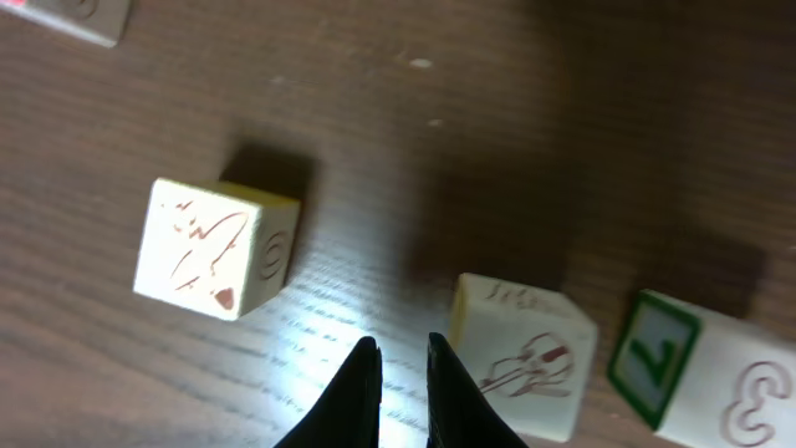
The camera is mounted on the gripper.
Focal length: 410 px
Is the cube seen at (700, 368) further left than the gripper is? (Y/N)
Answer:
N
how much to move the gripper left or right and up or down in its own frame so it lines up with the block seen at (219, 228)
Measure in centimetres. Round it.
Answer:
left: 4 centimetres / up: 3 centimetres
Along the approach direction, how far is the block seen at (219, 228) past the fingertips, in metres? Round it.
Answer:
0.02 metres
